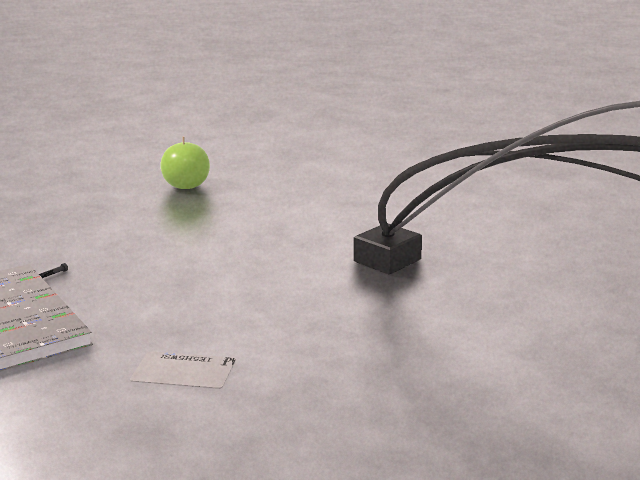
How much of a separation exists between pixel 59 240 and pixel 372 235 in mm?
379

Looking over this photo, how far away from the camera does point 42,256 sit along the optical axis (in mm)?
1159

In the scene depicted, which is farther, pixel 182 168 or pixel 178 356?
pixel 182 168

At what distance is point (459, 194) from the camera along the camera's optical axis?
1.33 metres

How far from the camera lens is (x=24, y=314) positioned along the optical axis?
0.99m

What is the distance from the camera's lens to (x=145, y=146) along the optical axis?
153.9 cm

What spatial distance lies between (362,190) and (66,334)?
519 mm

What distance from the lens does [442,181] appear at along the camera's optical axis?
1.02m

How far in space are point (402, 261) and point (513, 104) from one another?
0.72 meters

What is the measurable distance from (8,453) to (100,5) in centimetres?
206.5

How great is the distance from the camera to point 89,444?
81.2 centimetres

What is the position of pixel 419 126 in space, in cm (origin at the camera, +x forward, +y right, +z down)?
(162.2, 16.1, -18.3)

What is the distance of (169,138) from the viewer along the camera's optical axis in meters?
1.58

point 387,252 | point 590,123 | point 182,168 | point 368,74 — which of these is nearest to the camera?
point 387,252

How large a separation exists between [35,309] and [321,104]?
85.5 centimetres

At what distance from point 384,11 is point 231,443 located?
1.91m

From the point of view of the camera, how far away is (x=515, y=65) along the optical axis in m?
2.00

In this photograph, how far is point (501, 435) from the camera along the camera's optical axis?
81.8 centimetres

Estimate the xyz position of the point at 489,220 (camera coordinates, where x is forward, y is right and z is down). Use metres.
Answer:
(1.247, 0.210, -0.024)

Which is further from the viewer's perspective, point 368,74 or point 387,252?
point 368,74

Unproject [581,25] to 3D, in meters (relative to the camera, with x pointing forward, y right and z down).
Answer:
(2.366, 0.616, -0.505)

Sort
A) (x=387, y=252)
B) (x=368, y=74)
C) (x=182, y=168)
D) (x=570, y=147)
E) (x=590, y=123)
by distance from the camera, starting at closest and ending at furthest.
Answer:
1. (x=570, y=147)
2. (x=387, y=252)
3. (x=182, y=168)
4. (x=590, y=123)
5. (x=368, y=74)
